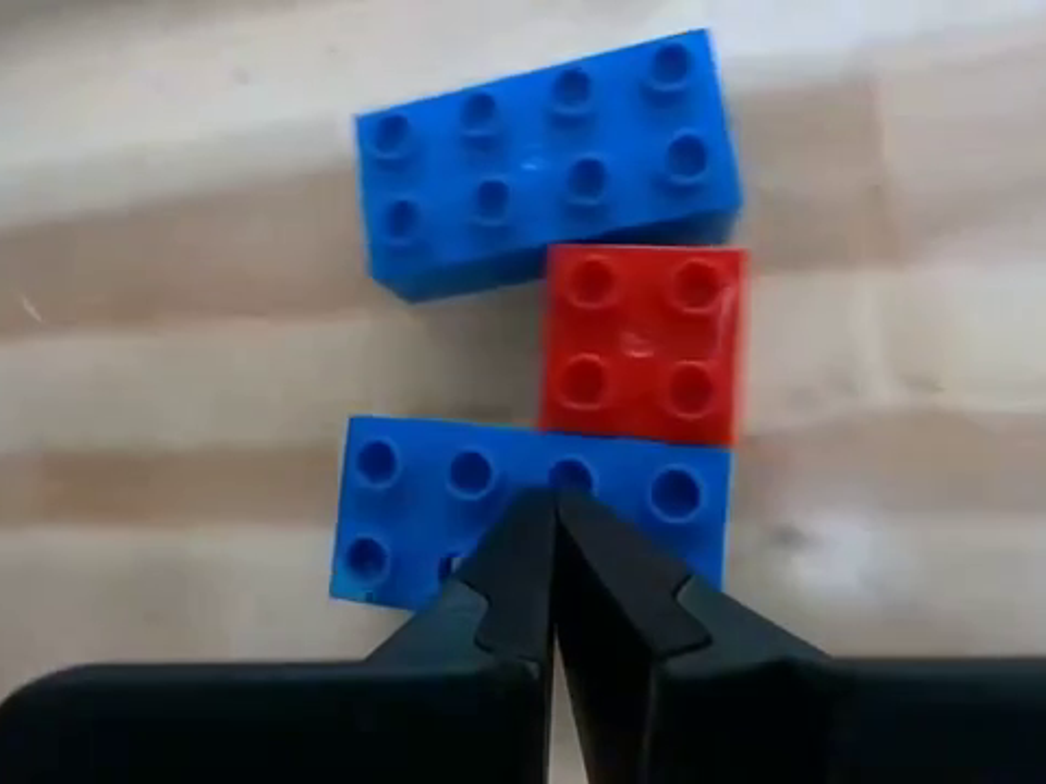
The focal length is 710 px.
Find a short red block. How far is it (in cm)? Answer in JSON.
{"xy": [641, 336], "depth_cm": 11.5}
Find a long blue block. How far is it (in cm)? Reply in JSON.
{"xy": [543, 157], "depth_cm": 12.1}
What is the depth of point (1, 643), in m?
0.158
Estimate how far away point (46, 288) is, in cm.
16.5
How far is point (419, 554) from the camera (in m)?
0.116
